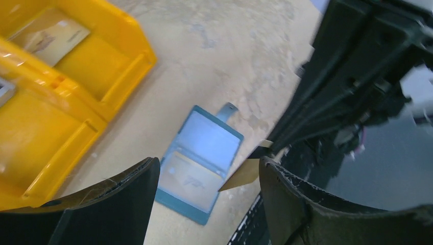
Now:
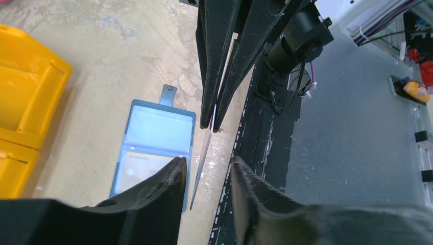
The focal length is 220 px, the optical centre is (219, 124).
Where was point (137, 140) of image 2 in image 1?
[187, 143]
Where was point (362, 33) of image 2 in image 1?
[427, 116]
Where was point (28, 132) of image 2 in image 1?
[107, 105]
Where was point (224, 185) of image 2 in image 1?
[247, 214]
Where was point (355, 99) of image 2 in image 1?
[397, 177]
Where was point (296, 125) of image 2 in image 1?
[331, 182]
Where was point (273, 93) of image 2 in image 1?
[320, 143]
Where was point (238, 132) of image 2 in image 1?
hidden
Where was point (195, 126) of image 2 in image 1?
[241, 148]
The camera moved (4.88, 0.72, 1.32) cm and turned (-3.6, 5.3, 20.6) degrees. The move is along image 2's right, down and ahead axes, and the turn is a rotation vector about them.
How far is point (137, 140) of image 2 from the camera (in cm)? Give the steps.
In image 1: (187, 143)
Lens distortion: small
With the camera's turn undone = (187, 143) rotated by (3.6, -5.3, -20.6) degrees = (173, 143)
Shift in x = 173 − 137 = 36 px
Pixels from centre = 173 − 219 = -46 px
Depth = (focal length × move right − pixels from centre × move ahead) / shift = (220 × 4.88 − (-46) × 1.32) / 36 = (1073.6 − (-60.72)) / 36 = 1134.32 / 36 = 31.5 cm
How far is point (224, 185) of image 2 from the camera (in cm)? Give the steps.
In image 1: (247, 214)
Lens distortion: small
With the camera's turn undone = (247, 214) rotated by (3.6, -5.3, -20.6) degrees = (253, 186)
Shift in x = 253 − 224 = 29 px
Pixels from centre = 253 − 219 = 34 px
Depth = (focal length × move right − pixels from centre × move ahead) / shift = (220 × 4.88 − 34 × 1.32) / 29 = (1073.6 − 44.88) / 29 = 1028.72 / 29 = 35.5 cm
